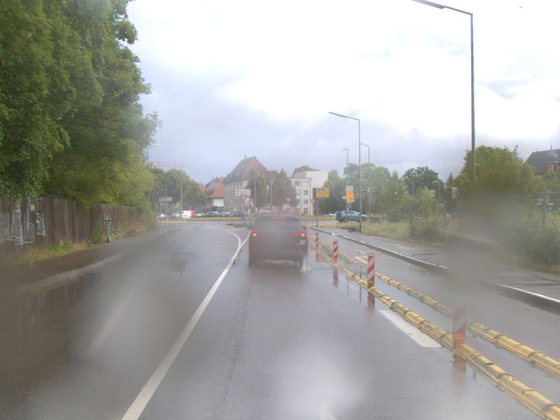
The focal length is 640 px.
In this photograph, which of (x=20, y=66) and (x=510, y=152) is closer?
(x=20, y=66)

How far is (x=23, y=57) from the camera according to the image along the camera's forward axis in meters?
10.0

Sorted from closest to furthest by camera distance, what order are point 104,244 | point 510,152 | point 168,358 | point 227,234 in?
point 168,358, point 227,234, point 104,244, point 510,152

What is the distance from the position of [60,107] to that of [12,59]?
100 inches

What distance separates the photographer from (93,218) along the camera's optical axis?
33025 mm

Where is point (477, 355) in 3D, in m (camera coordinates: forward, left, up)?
(7.36, -2.26, -1.59)

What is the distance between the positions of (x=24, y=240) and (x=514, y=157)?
30.5m

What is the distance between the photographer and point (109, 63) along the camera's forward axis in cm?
2093

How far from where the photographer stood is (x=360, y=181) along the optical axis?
49.6 metres

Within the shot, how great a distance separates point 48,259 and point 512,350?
57.3 ft

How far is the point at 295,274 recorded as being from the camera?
59.7ft

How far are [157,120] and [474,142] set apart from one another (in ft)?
37.0

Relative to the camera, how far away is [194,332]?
888 cm

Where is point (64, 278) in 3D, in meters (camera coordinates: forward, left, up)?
(15.68, 5.30, -1.62)

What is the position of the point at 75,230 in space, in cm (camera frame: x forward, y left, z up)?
(2868, 918, -88)

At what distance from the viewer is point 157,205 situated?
71356 mm

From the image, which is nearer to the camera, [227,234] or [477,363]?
[477,363]

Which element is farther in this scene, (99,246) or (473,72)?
(99,246)

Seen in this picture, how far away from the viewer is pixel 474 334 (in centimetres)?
747

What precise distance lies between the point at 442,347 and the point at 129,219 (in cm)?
4267

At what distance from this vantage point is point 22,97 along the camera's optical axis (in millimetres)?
12523

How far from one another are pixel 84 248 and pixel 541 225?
19581 mm

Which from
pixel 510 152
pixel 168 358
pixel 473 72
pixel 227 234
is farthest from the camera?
pixel 510 152
